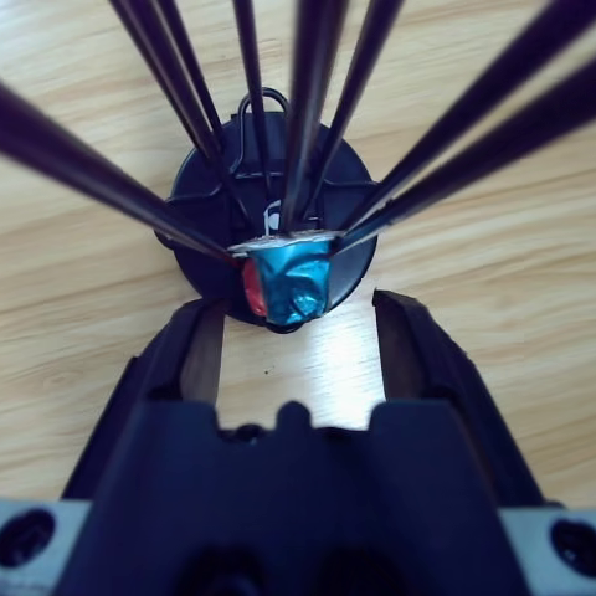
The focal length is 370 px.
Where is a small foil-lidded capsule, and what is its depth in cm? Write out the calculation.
Pixel: (288, 266)
Edges: (283, 238), (295, 324)
Apparent span = √((295 − 283)² + (324 − 238)²) = 87 px
Real span ≈ 2.6 cm
Distance = focal length × real span ÷ apparent span = 370 × 2.6 ÷ 87 = 11.1 cm
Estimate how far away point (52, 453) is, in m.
0.205
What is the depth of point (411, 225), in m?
0.205
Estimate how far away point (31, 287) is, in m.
0.198
